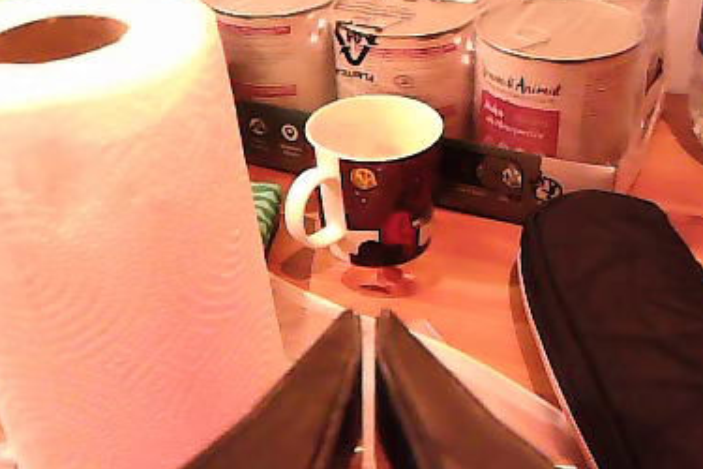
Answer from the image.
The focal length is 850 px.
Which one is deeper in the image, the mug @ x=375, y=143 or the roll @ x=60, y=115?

the mug

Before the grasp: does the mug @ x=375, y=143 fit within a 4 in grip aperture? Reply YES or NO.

YES

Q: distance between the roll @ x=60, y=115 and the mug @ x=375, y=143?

31.0 cm

